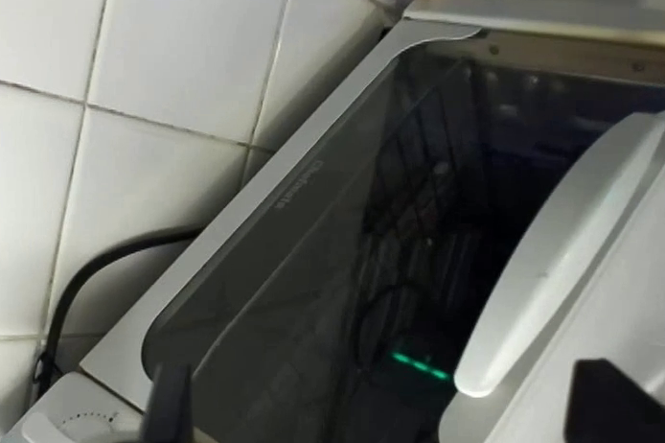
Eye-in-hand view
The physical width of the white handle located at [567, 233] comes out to 1.0 in.
